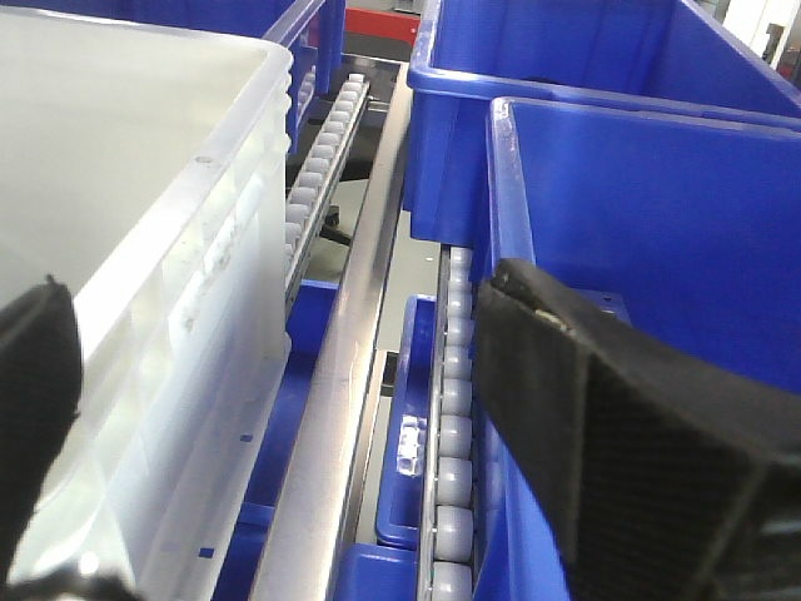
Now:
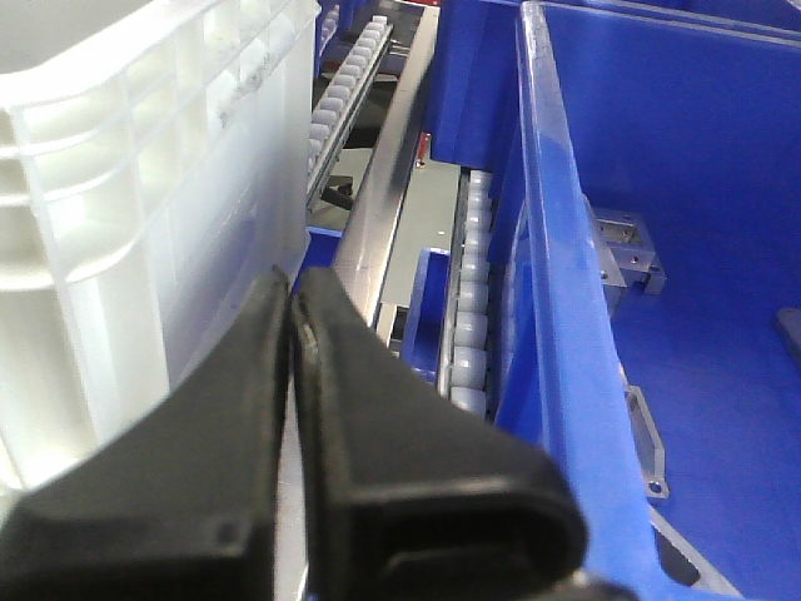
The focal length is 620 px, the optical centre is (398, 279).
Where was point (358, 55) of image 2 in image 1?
[336, 121]
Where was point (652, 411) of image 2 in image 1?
hidden
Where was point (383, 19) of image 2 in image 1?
[360, 77]
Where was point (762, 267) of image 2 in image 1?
[744, 342]
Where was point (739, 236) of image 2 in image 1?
[719, 308]
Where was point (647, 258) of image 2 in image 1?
hidden
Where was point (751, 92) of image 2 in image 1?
[723, 176]
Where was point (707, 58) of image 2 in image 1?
[678, 146]
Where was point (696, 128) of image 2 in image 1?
[671, 210]
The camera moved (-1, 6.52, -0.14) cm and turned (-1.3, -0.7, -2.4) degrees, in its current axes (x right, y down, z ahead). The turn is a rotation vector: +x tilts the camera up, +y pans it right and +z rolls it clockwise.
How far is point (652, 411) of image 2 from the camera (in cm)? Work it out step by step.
Match in image 1: hidden, so can't triangulate
Estimated depth: about 38.8 cm
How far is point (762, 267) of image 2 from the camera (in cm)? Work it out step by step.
Match in image 1: (744, 342)
Lens distortion: small
With the camera's turn undone = (744, 342) rotated by (1.3, 0.7, 2.4) degrees = (751, 343)
Shift in y = 343 - 267 = 76 px
Pixels from centre = 343 - 279 = 64 px
Depth = (focal length * move down - pixels from centre * move ahead) / shift = (620 * 6.52 - 64 * (-0.14)) / 76 = (4042.4 - (-8.96)) / 76 = 4051.36 / 76 = 53.3 cm
